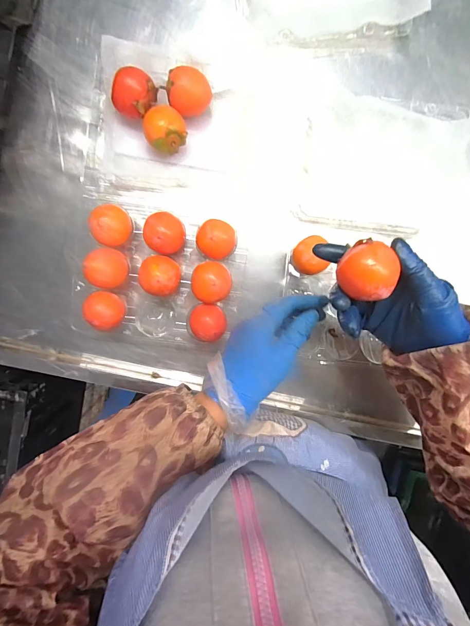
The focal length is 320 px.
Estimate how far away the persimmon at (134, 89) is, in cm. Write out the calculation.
Endpoints: (134, 66), (134, 120)
Physical span ≈ 5.8 cm
Span in pixels = 120 - 66 = 54 px
Distance = focal length * physical span / span in pixels = 320 * 5.8 / 54 = 34.4 cm
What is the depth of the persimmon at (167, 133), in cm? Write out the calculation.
Endpoints: (164, 104), (164, 154)
Physical span ≈ 5.5 cm
Span in pixels = 154 - 104 = 50 px
Distance = focal length * physical span / span in pixels = 320 * 5.5 / 50 = 35.2 cm
